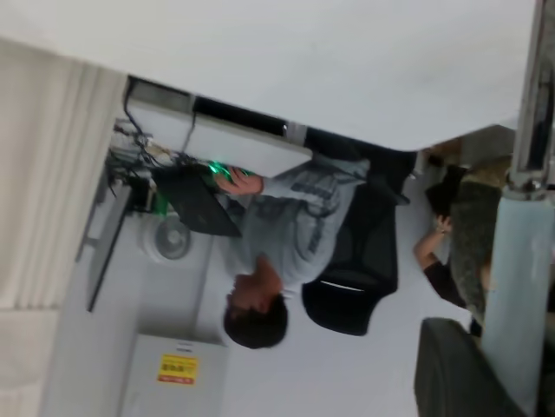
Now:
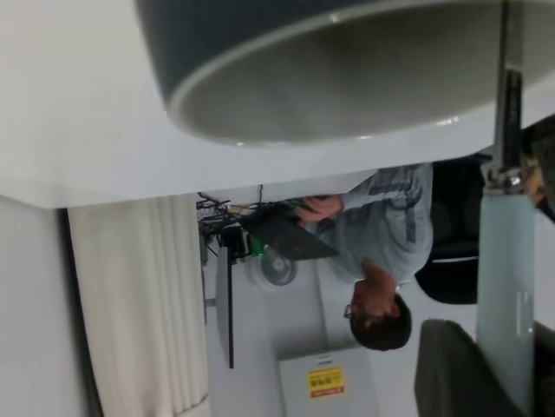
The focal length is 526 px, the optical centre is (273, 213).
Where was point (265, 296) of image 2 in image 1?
[149, 266]
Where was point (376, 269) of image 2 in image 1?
[268, 267]
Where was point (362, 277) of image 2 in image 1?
[252, 271]
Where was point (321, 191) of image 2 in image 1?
[247, 165]
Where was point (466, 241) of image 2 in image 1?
[360, 273]
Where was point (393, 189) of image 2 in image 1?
[313, 193]
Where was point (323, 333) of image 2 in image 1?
[193, 322]
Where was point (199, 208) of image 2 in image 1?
[116, 130]
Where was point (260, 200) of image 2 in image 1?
[184, 149]
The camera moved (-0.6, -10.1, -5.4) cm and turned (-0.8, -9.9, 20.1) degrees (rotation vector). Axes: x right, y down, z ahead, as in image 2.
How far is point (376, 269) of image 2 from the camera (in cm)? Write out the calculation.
In image 1: (268, 267)
Lens distortion: small
With the camera's turn undone = (268, 267) rotated by (0.8, 9.9, -20.1) degrees = (376, 243)
Parallax in y = 243 - 269 = -26 px
Pixels from centre = 243 - 213 = 30 px
Depth = (focal length * move down - pixels from centre * move ahead) / parallax = (526 * (-10.1) - 30 * (-5.4)) / (-26) = (-5312.6 - (-162)) / (-26) = -5150.6 / (-26) = 198.1 cm
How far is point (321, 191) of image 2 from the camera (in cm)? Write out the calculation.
In image 1: (247, 165)
Lens distortion: small
With the camera's turn undone = (247, 165) rotated by (0.8, 9.9, -20.1) degrees = (320, 154)
Parallax in y = 154 - 191 = -37 px
Pixels from centre = 154 - 213 = -59 px
Depth = (focal length * move down - pixels from centre * move ahead) / parallax = (526 * (-10.1) - (-59) * (-5.4)) / (-37) = (-5312.6 - 318.6) / (-37) = -5631.2 / (-37) = 152.2 cm
